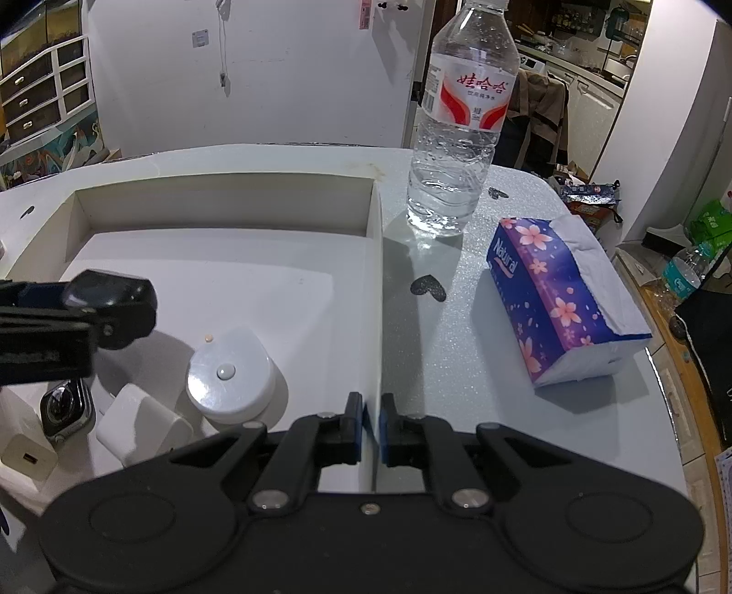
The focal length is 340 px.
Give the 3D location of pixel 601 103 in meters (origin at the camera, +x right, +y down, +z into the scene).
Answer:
(1.163, -1.086, 1.188)

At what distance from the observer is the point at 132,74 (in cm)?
69.6

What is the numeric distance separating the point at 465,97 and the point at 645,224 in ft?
4.865

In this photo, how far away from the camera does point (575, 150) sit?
4.885ft

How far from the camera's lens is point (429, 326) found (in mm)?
229

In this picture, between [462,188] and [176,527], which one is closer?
[176,527]

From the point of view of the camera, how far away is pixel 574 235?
0.218 meters

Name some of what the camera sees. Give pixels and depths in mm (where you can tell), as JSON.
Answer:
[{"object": "purple floral tissue pack", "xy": [563, 299], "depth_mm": 184}, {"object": "dark heart sticker", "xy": [427, 286], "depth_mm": 253}, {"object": "case", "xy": [112, 306], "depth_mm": 134}, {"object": "white charger block", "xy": [137, 423], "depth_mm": 135}, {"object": "smartwatch", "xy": [64, 405]}, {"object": "small white adapter", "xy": [28, 457]}]

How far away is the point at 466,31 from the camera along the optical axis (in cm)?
16.3

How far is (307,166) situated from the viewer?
0.352 metres

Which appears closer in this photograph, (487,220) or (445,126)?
(445,126)

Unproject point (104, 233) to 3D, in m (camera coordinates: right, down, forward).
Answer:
(-0.274, -0.085, 0.261)

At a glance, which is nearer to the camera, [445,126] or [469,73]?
[469,73]

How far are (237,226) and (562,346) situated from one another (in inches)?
10.49

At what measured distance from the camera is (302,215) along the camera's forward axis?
0.271 m

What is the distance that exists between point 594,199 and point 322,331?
1.504m

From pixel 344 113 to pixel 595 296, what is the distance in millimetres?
989

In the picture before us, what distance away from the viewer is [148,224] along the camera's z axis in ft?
0.877
